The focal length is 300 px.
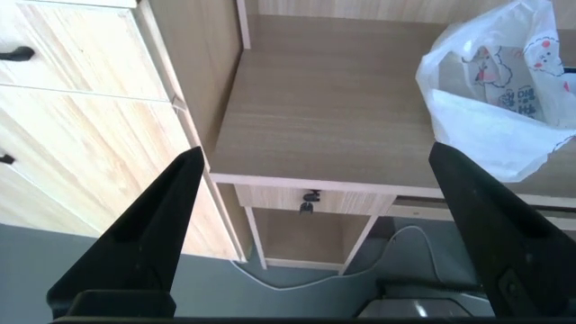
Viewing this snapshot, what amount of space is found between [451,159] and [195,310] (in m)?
1.106

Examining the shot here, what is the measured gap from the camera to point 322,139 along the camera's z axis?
1.701 feet

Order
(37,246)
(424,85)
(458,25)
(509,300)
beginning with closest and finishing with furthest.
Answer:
(509,300) < (424,85) < (458,25) < (37,246)

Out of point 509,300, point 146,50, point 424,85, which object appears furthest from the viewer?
point 424,85

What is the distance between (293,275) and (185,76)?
2.801 ft

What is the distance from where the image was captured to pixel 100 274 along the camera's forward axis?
0.073m

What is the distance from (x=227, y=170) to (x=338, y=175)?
17.9 centimetres

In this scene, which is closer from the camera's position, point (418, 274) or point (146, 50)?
point (146, 50)

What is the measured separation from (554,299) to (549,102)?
1.937ft

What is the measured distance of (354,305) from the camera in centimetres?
103.0

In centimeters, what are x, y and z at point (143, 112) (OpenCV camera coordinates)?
(-21.5, -8.2, 43.5)

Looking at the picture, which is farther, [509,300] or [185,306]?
[185,306]

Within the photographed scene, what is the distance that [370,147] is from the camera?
1.679 ft

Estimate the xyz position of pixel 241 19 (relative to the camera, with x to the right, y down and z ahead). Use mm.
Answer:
(-98, -301, 600)

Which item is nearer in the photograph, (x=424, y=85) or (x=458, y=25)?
(x=424, y=85)

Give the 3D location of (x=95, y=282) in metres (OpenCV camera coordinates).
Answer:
(-0.047, 0.028, 0.072)

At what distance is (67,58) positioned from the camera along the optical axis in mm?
370

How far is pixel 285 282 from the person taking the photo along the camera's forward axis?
1.067 metres

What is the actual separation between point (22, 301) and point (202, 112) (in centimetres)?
115.0

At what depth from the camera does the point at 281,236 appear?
40.70 inches

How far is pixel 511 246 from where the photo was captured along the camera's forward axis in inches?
3.25

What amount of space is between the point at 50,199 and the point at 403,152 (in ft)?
3.067

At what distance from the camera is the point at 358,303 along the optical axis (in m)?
1.034
